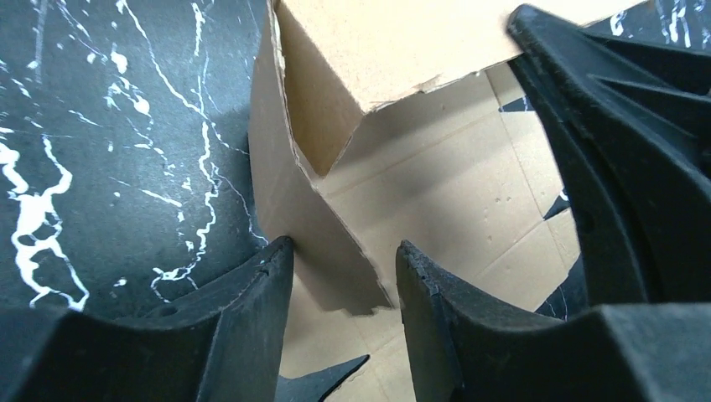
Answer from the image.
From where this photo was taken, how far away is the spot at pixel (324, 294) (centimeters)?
I'd say 18.1 cm.
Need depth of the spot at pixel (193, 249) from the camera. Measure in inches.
6.8 in from the camera.
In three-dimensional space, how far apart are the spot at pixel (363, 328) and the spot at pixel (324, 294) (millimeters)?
Roughly 42 mm.
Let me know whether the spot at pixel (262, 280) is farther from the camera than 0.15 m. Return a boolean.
false
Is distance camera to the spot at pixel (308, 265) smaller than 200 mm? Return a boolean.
true
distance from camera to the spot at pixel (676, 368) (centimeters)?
The camera is 3.0 cm from the spot at pixel (676, 368).
